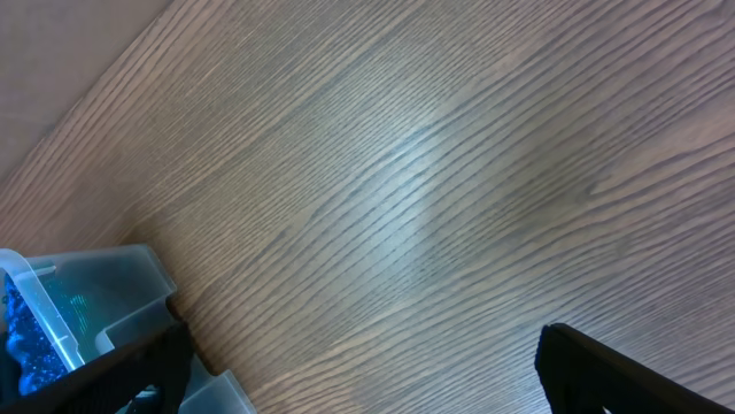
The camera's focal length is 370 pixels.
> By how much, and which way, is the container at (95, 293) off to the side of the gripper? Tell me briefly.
Roughly 9 inches to the left.
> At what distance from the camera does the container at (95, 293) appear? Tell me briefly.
I'd estimate 13 inches.
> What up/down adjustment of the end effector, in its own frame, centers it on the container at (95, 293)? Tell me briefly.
Move the gripper 5 inches down.
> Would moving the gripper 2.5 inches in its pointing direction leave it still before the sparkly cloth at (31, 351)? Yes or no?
Yes.
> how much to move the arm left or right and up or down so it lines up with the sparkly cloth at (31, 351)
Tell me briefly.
It needs 11 inches to the left and 6 inches down.
